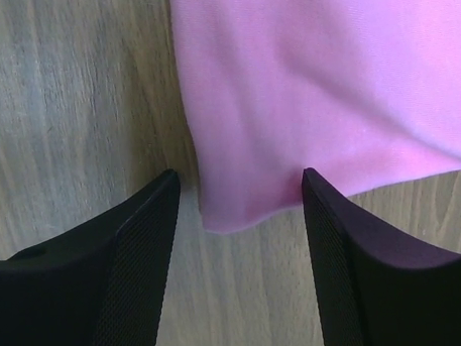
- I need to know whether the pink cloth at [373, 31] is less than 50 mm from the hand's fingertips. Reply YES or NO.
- NO
